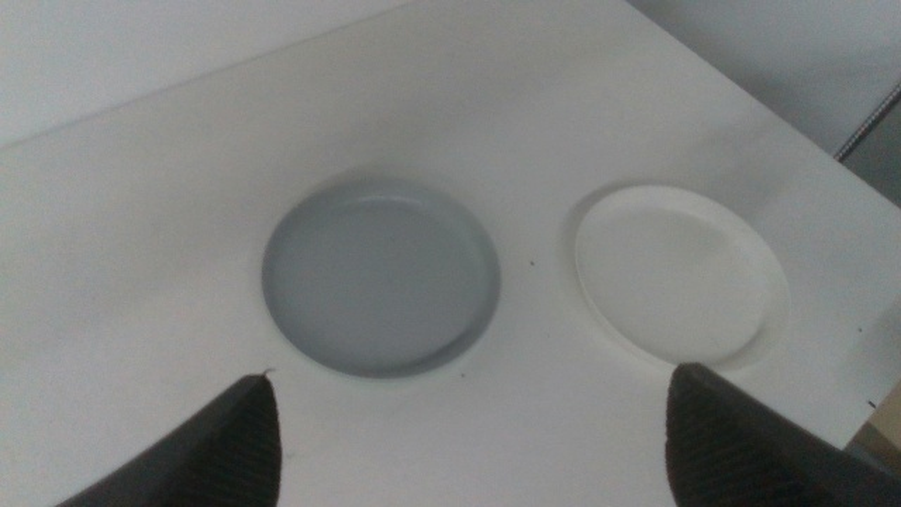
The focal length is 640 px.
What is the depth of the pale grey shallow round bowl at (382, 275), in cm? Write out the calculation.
Actual size ≈ 19.2 cm
Edge pixels: (262, 277), (499, 277)
Size in pixels = 499 - 262 = 237 px
Distance from the camera = focal length * actual size / size in pixels = 640 * 19.2 / 237 = 51.8 cm
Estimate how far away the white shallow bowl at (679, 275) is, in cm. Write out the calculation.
Actual size ≈ 18.1 cm
Edge pixels: (596, 203), (754, 341)
Size in pixels = sqrt((754 - 596)^2 + (341 - 203)^2) = 210 px
Distance from the camera = focal length * actual size / size in pixels = 640 * 18.1 / 210 = 55.2 cm
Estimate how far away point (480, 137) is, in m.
0.66
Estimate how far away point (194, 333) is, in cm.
48.1
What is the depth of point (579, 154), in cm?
65.9
